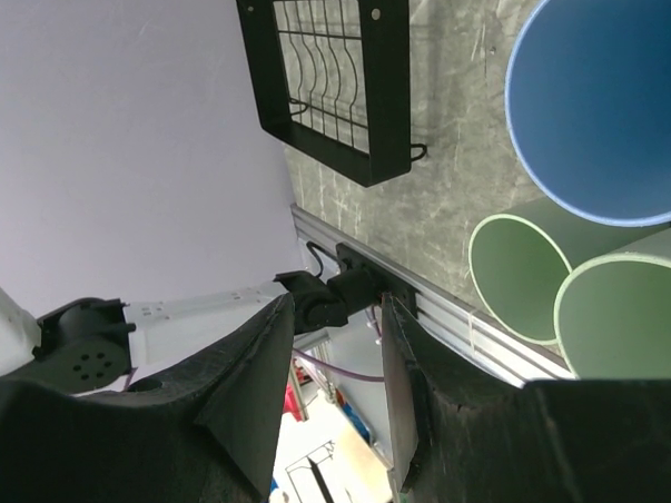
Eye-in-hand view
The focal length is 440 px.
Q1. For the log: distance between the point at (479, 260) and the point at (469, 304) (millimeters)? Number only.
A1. 222

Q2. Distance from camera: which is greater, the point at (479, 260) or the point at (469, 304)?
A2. point at (469, 304)

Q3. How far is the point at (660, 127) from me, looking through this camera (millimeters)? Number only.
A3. 187

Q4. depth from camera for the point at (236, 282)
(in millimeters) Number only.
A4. 879

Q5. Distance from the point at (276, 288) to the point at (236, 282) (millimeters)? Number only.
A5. 325

